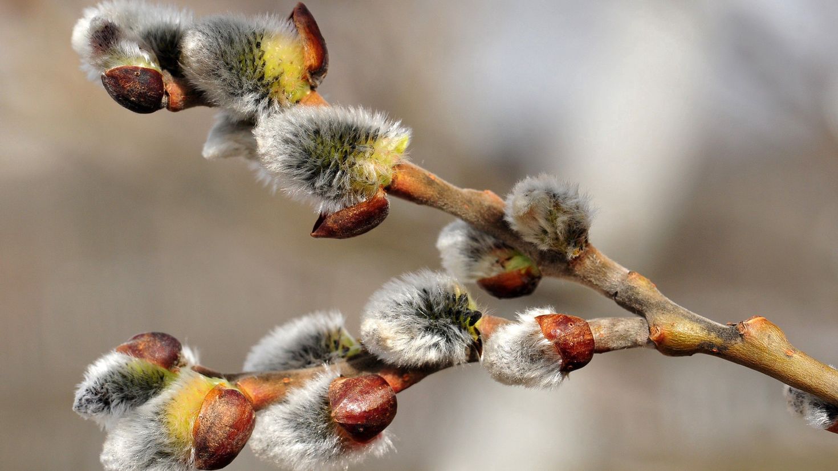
[request] how far is it the reddish brown bud scale at (353, 218) to the willow branch at (404, 379)
A: 2.8 cm
B: 1.8 cm
[reply] B
[request] Let's figure out how wide the white fuzzy catkin at (331, 153) is.
A: 7.6 cm
B: 1.0 cm
C: 3.9 cm
D: 2.0 cm
[reply] B
